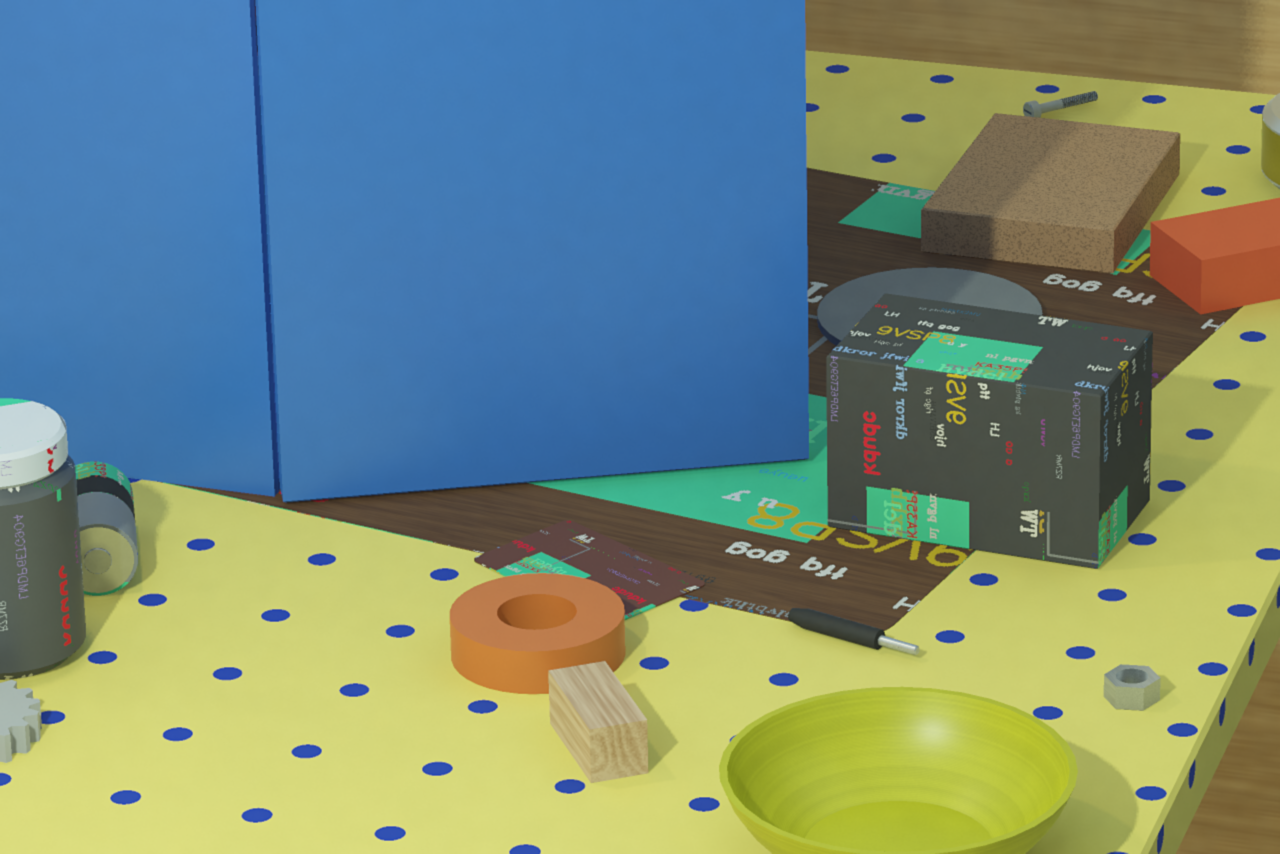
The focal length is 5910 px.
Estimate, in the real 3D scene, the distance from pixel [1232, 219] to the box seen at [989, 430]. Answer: 0.32 m
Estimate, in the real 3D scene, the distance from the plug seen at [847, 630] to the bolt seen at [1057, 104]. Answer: 0.58 m
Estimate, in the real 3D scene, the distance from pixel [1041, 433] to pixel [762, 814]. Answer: 0.27 m
